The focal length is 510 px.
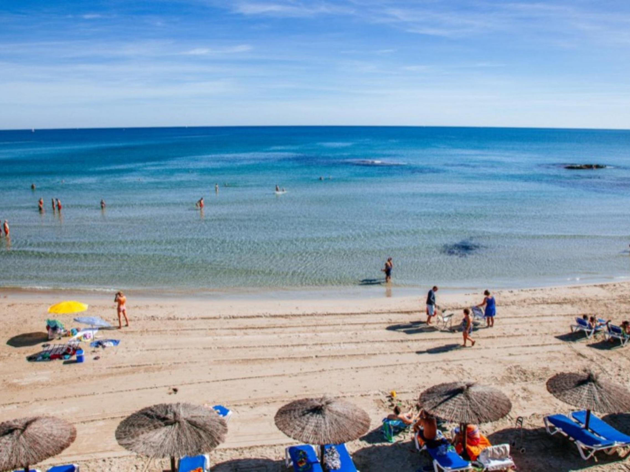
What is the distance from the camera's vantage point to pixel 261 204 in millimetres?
43913

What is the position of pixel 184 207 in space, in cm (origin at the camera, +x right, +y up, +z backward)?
(-1089, 239, -4268)

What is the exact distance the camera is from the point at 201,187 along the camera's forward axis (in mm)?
54284

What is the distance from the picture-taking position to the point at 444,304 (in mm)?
19867

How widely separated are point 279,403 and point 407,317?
7.32 m

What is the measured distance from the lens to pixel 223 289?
2256 cm

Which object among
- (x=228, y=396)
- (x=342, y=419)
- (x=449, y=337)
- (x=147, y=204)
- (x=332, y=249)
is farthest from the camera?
(x=147, y=204)

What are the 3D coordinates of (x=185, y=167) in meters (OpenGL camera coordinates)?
(-19.55, 10.30, -77.09)

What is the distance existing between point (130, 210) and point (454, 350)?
32.7 meters

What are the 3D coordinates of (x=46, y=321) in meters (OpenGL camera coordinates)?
(-8.70, -2.76, -16.62)

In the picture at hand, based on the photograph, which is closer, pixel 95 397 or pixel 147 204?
pixel 95 397

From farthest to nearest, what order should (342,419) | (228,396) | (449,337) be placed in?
(449,337) > (228,396) > (342,419)

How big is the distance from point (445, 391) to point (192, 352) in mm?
8095

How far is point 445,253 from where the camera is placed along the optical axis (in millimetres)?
28178

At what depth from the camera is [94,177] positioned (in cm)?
6485

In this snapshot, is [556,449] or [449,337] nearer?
[556,449]

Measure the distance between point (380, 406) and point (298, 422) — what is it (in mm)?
3633

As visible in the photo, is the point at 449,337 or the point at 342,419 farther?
the point at 449,337

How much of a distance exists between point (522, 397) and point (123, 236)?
2643 cm

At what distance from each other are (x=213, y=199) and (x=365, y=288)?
27.3 meters

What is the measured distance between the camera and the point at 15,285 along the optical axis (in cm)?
2341

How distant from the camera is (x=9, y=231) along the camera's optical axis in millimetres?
33848

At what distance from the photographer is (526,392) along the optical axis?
1258 centimetres
